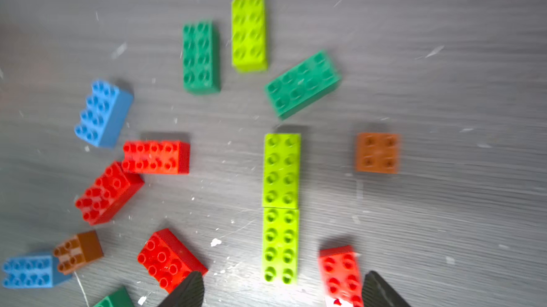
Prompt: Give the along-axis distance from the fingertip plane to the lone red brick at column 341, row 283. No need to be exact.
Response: 5 centimetres

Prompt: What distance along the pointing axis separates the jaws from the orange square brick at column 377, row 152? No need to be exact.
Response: 10 centimetres

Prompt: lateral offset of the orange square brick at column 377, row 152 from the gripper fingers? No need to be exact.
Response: right 8 centimetres

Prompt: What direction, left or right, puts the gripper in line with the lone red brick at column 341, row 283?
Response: right

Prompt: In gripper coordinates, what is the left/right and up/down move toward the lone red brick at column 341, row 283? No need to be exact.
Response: right 5 centimetres / down 8 centimetres

